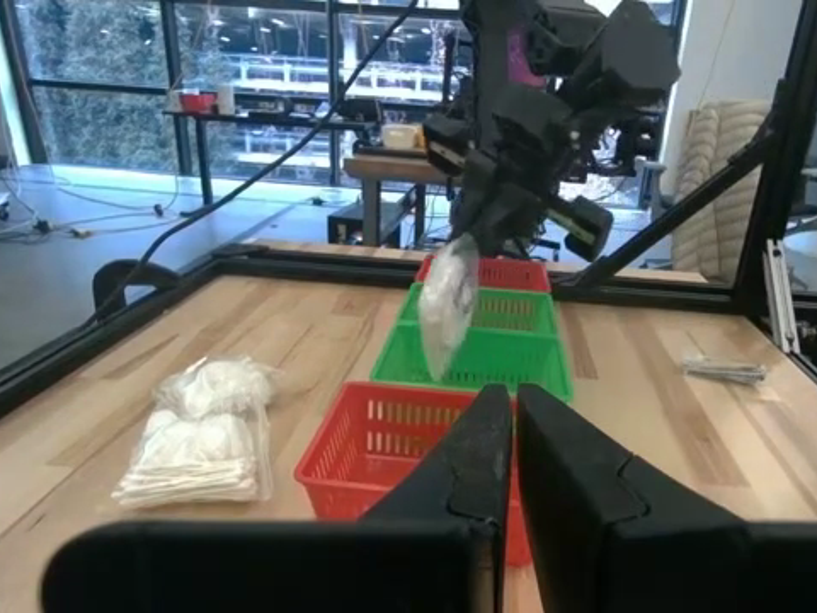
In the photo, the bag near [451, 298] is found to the left of the gripper.
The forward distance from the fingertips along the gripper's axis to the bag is 27.7 centimetres.
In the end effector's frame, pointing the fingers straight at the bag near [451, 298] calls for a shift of 2.3 centimetres left and 7.1 centimetres down.
